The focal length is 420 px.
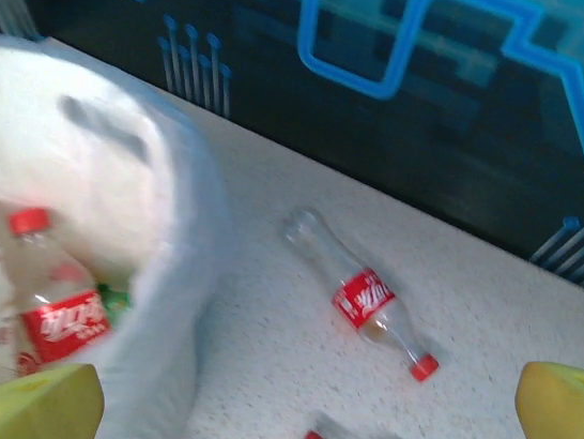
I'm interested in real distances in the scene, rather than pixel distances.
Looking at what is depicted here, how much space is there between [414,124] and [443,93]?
55mm

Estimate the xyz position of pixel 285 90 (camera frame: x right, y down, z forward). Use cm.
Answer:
(-0.9, -17.6, 57.8)

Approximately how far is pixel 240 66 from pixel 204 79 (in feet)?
0.259

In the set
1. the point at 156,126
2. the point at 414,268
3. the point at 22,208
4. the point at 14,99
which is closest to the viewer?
the point at 156,126

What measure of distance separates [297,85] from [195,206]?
39.3cm

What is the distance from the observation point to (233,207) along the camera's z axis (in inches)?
22.60

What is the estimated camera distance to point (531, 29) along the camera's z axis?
1.254ft

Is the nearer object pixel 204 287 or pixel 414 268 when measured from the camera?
pixel 204 287

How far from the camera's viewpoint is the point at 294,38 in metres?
0.514

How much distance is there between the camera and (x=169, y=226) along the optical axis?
20.2cm

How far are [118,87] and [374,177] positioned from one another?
41.9cm

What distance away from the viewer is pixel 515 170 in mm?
488

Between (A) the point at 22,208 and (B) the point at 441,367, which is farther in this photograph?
(B) the point at 441,367

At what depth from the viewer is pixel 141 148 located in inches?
10.62

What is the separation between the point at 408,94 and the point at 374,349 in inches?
11.77

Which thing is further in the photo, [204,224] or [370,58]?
[370,58]

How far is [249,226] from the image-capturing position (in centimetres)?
55.9

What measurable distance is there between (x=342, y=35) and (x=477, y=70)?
0.154m

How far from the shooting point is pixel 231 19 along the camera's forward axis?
54.2 cm

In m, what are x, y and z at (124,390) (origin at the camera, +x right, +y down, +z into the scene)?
(-0.070, 0.072, 0.175)

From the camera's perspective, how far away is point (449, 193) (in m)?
0.558

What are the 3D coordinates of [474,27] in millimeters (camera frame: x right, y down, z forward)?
(178, -187, 405)

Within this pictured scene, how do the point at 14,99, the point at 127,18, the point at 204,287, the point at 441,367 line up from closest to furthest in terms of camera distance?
the point at 204,287
the point at 14,99
the point at 441,367
the point at 127,18
